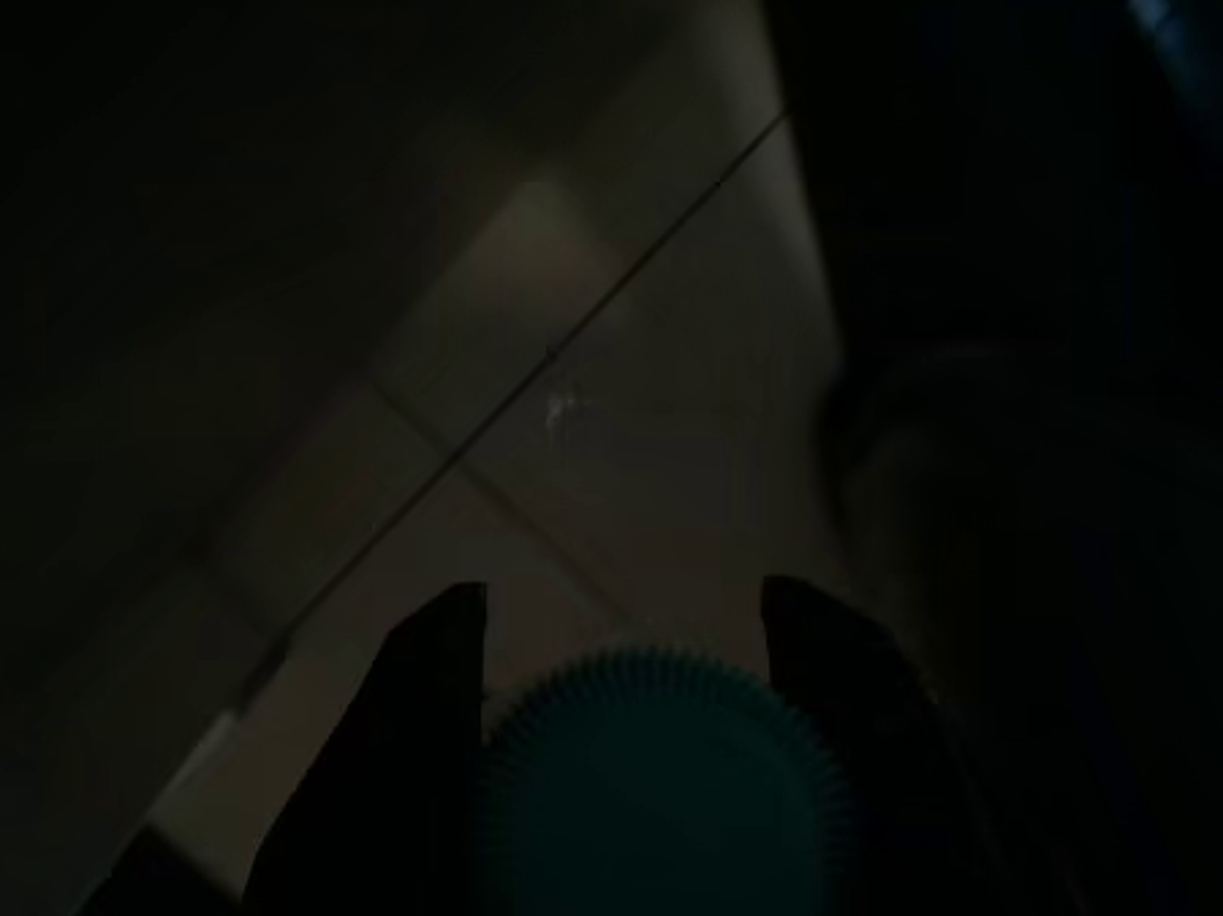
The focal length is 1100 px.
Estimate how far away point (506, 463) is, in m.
0.639
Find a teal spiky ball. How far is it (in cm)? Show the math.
Position in the image: (659, 805)
Opposite edges: (476, 845), (838, 888)
Span in pixels = sqrt((838 - 476)^2 + (888 - 845)^2) = 365 px
Real span: about 2.5 cm
Distance = focal length * real span / span in pixels = 1100 * 2.5 / 365 = 7.5 cm
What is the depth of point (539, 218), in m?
0.607
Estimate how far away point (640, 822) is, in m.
0.076
